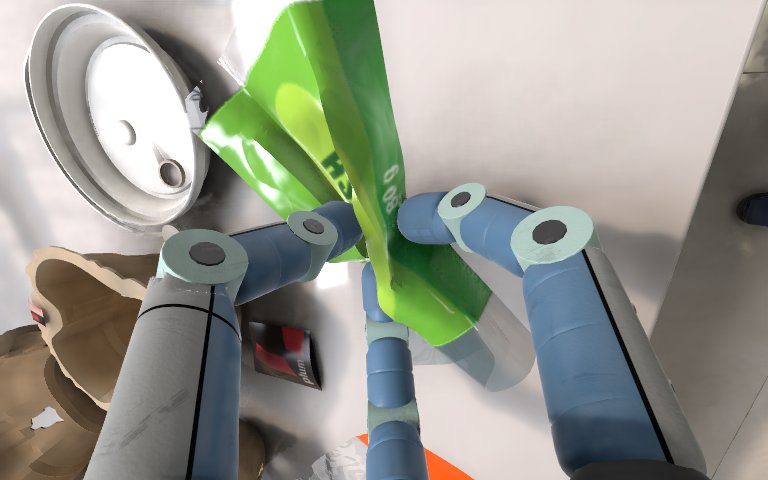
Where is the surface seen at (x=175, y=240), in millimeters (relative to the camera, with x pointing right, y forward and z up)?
(-46, 75, 0)

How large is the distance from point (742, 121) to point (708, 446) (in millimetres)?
940

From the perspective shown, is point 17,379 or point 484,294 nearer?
point 484,294

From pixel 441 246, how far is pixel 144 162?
15.6cm

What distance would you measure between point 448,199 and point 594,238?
0.154 ft

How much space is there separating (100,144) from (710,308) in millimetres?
1224

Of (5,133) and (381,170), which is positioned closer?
(381,170)

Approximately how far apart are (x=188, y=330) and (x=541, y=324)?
0.211 ft

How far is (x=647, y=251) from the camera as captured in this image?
118 mm

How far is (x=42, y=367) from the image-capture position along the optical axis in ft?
0.648

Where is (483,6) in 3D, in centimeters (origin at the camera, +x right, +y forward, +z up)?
(3.1, 10.6, 7.2)

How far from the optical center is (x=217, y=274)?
0.074 metres

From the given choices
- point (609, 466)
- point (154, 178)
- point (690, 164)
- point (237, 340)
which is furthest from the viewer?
point (154, 178)

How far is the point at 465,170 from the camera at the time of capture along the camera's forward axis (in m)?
0.127

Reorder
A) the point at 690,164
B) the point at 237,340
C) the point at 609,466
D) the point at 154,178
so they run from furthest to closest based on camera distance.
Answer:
the point at 154,178, the point at 690,164, the point at 237,340, the point at 609,466

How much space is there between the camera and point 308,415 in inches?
8.59

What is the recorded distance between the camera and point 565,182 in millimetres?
118

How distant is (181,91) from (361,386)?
0.540 ft

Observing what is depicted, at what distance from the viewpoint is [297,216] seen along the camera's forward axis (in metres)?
0.105

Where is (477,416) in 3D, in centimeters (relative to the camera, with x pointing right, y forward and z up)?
(4.7, 17.2, -8.8)

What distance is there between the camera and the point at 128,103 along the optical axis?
164 mm

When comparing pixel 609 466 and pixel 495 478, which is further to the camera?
pixel 495 478

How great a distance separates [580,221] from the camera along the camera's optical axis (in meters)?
0.075
